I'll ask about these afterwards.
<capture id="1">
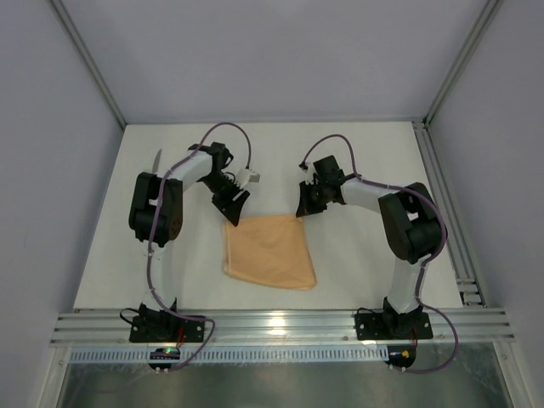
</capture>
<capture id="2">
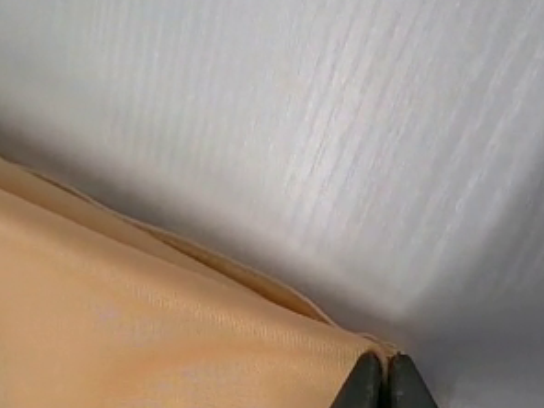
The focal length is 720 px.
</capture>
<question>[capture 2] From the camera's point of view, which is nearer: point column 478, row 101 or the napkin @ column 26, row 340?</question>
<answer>point column 478, row 101</answer>
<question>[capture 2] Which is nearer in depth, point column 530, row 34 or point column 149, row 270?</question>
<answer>point column 530, row 34</answer>
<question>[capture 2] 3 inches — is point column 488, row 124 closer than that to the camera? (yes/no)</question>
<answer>no</answer>
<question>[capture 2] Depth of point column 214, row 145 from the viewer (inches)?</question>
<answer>about 6.4 inches</answer>
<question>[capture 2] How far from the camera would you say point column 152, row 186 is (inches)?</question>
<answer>about 7.0 inches</answer>
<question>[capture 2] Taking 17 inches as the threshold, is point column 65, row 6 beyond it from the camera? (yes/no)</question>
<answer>no</answer>
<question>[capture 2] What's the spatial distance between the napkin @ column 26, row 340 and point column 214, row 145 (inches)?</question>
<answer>about 3.5 inches</answer>
